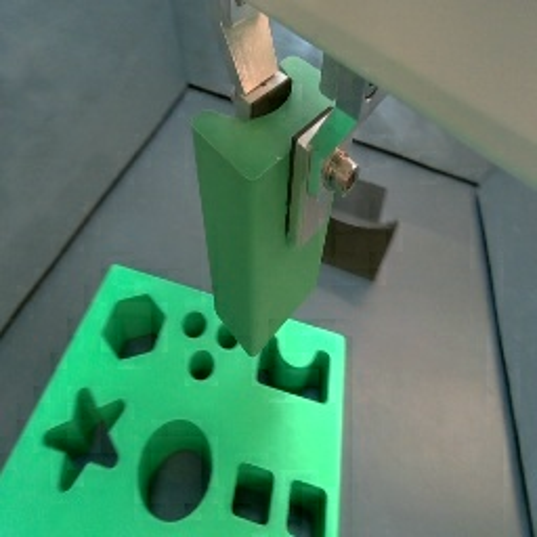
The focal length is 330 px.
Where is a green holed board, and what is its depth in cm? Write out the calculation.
Pixel: (149, 378)
Edge pixels: (40, 401), (342, 401)
Span in the image = 342 - 40 = 302 px
Real span ≈ 23.3 cm
Depth = focal length × real span / span in the image = 330 × 23.3 / 302 = 25.5 cm
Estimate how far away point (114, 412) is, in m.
0.254
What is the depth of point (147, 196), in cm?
44.3
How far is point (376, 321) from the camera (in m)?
0.376
